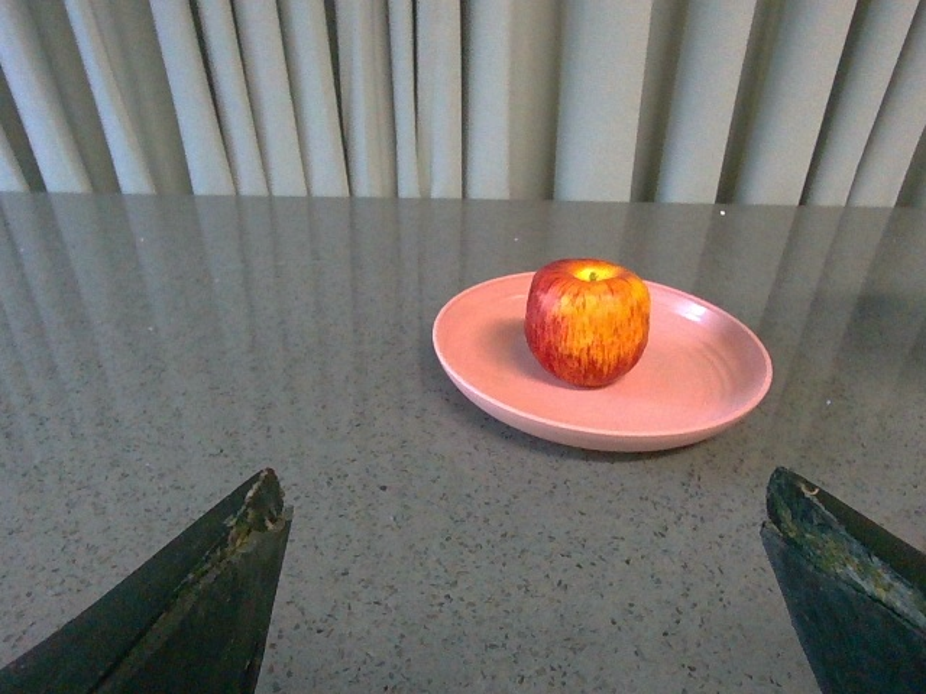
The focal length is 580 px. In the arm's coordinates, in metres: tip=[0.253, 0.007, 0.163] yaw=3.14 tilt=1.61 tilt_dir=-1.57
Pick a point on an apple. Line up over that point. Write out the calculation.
Apple: pixel (586, 323)
Where the gripper would land: below the picture
Error right in the picture ≈ 0.058 m
Error up in the picture ≈ 0.193 m
Picture right, in the arm's axes = (cos(yaw), sin(yaw)) = (cos(3.14), sin(3.14)) = (-1.000, 0.002)
Picture up, in the arm's axes = (-sin(yaw), cos(yaw)) = (-0.002, -1.000)
Move = error right × picture right + error up × picture up = 0.058 × (-1.000, 0.002) + 0.193 × (-0.002, -1.000) = (-0.058, -0.193) m
Goal = tip + move = (0.253, 0.007) + (-0.058, -0.193) = (0.195, -0.186) m
Distance to move = √((-0.058)² + (-0.193)²) = 0.202 m
Lined up before moving (within 0.02 m)? 0.202 ≥ 0.02, so no
